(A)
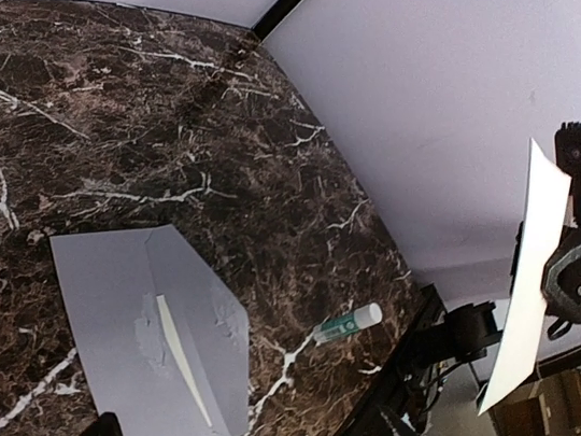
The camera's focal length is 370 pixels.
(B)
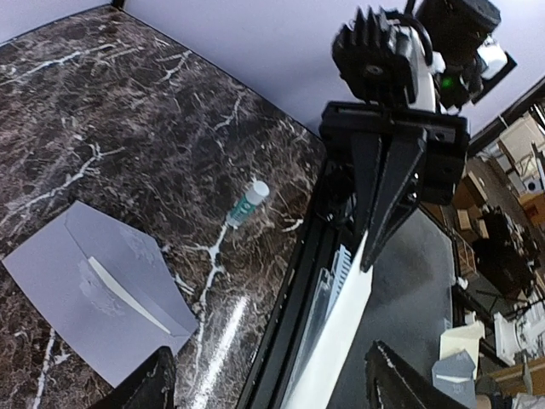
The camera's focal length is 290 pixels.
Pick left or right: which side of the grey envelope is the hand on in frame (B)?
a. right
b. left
a.
